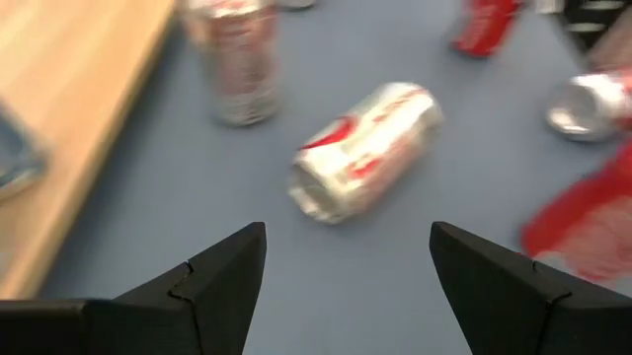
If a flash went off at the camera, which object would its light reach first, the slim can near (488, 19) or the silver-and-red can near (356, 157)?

the silver-and-red can

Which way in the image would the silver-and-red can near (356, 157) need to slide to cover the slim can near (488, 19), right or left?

right

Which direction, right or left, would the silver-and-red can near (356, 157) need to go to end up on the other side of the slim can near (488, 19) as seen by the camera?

right

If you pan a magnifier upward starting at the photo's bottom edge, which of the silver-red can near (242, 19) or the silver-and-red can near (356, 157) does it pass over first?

the silver-and-red can

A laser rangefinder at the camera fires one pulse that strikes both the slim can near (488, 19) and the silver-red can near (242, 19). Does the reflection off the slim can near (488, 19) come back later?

yes

